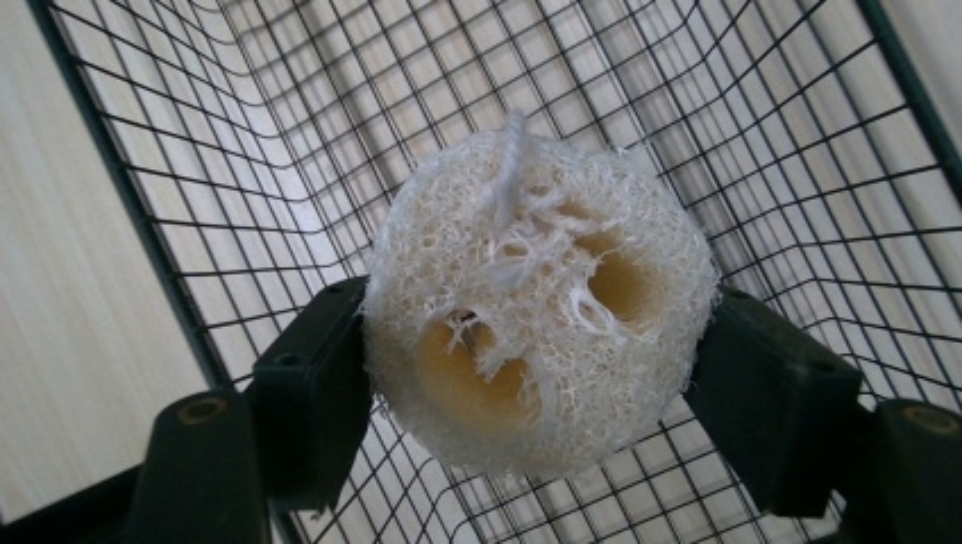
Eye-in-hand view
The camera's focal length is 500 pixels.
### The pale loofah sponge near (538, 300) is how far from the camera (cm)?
7.1 centimetres

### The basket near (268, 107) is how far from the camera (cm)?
18.5 centimetres

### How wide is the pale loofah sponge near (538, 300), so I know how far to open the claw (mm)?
50 millimetres

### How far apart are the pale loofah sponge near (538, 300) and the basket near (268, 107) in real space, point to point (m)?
0.158 metres

